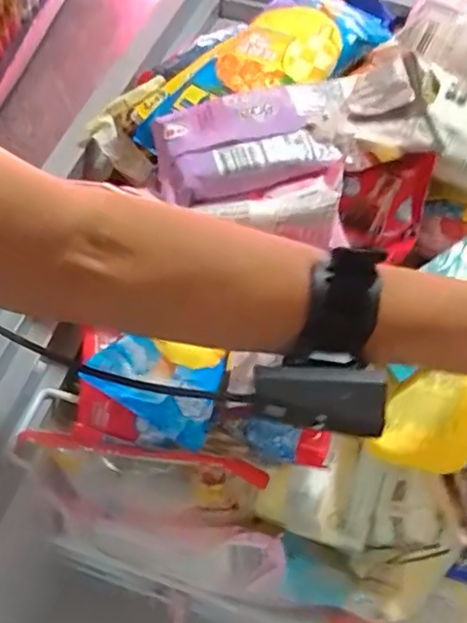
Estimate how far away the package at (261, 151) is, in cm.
41.4
